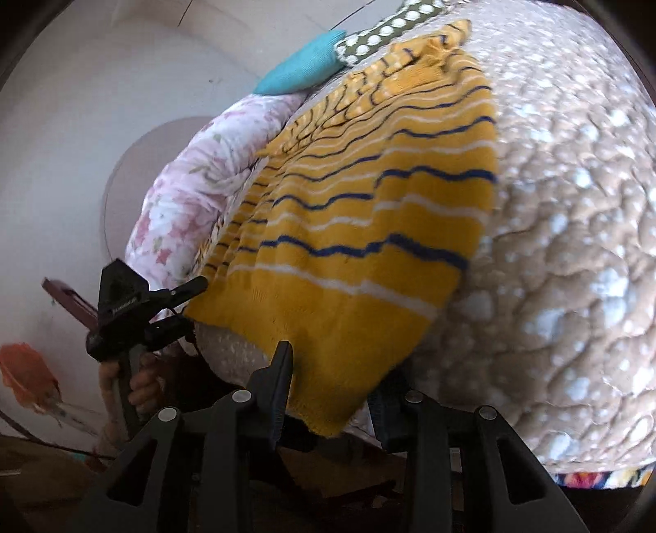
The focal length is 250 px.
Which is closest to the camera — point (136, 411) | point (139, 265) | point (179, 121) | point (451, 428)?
point (451, 428)

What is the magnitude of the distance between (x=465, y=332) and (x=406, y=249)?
42 mm

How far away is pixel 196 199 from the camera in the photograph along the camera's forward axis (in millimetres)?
666

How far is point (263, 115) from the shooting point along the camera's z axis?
744 mm

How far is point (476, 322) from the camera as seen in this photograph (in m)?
0.08

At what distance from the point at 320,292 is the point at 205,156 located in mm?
727

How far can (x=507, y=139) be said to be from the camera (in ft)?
0.33

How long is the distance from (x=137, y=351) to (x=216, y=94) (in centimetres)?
223.2

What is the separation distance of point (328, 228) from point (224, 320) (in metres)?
0.14

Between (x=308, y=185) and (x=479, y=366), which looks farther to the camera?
(x=308, y=185)

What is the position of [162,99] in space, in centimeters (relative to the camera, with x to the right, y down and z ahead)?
(-115.7, -130.1, 120.9)

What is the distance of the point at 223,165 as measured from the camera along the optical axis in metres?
0.69

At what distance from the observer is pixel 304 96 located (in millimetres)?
915

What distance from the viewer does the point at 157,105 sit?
3.858ft

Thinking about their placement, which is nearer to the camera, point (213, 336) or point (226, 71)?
point (213, 336)

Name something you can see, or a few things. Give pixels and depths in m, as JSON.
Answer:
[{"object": "turquoise pillow", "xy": [304, 65], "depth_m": 0.661}, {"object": "floral blanket", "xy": [197, 187], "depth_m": 0.649}]

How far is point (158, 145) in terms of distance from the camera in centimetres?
117.0

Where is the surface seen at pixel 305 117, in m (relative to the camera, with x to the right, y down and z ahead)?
(-0.030, -0.302, 0.404)
